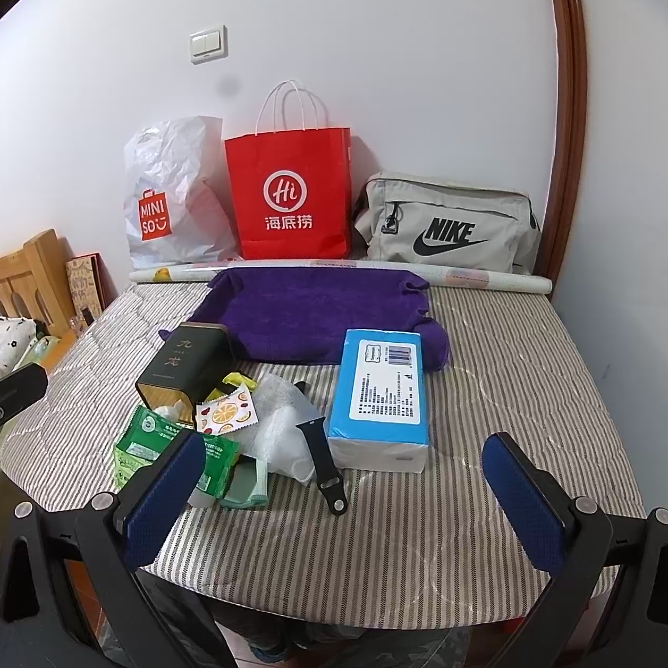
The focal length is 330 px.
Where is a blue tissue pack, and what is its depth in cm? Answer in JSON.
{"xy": [378, 419], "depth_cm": 28.4}
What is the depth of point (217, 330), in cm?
39.0
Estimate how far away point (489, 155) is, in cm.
59.3
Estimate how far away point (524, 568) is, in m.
0.209
